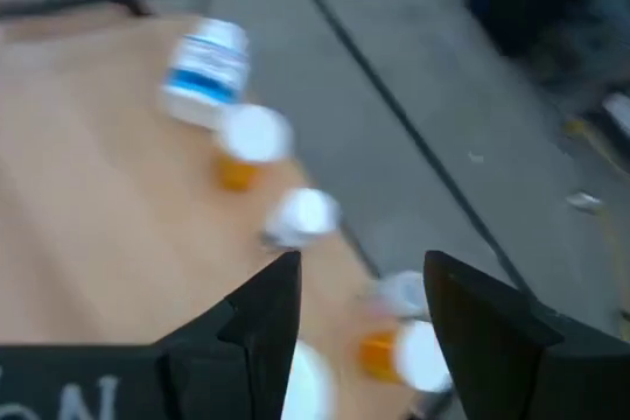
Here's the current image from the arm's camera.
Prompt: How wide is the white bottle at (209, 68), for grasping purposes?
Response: around 2.5 inches

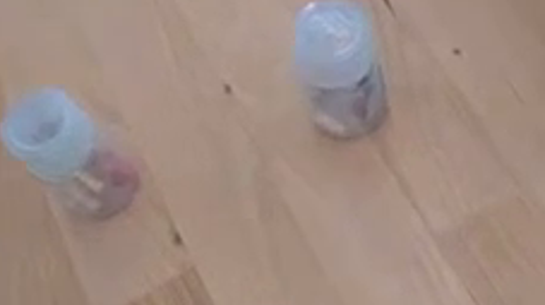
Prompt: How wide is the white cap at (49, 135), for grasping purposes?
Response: around 1.4 inches

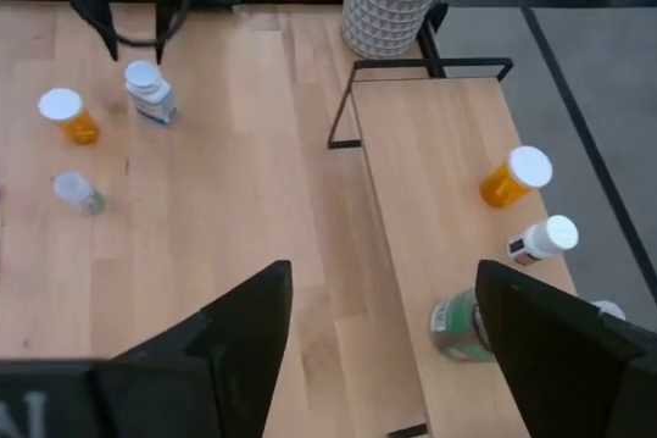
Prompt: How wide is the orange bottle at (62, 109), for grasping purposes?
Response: around 1.6 inches

